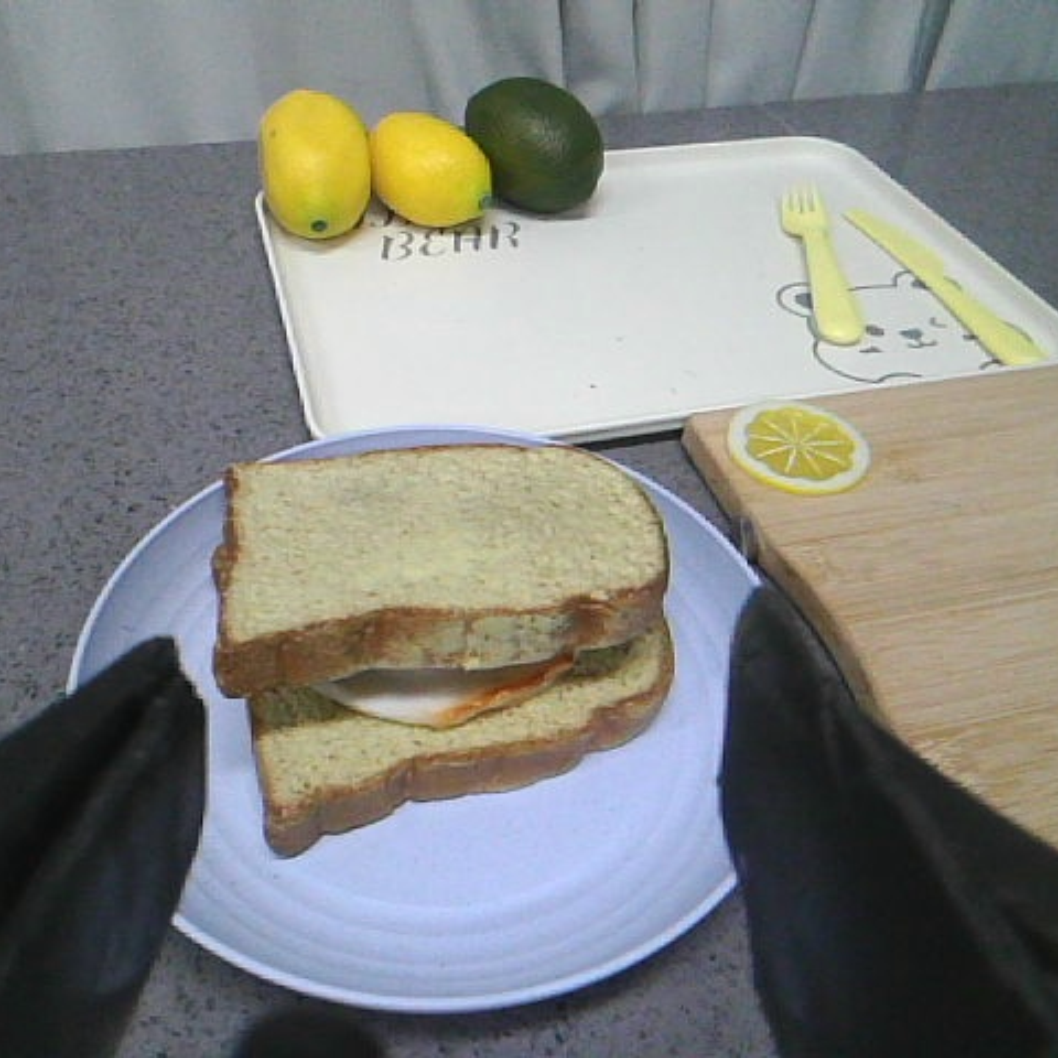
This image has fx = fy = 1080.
The cutting board at pixel 992,589 would fall on which page of a book spread, left or right, if the image is printed mirrored? Answer: Left
If we cropped this photo down to only its right half, would the part of the cutting board at pixel 992,589 still be in it? Answer: Yes
